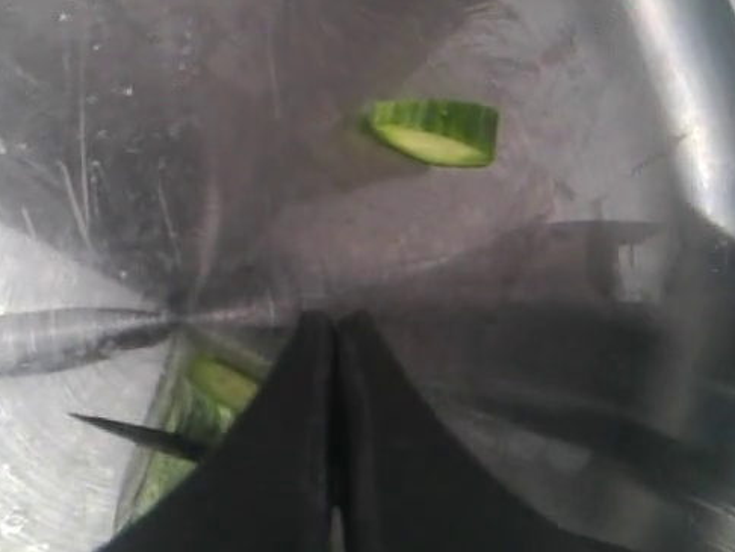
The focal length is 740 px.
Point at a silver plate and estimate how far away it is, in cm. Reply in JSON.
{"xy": [118, 47], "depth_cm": 13.5}
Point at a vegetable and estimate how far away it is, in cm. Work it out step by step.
Pixel: (446, 133)
Opposite edges: (375, 133), (496, 133)
Size in pixels = 496 - 375 = 121 px
Actual size ≈ 2.3 cm
Distance from the camera = focal length · actual size / size in pixels = 740 · 2.3 / 121 = 14.1 cm
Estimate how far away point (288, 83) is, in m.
0.144
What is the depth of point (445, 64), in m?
0.152
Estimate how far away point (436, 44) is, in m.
0.151
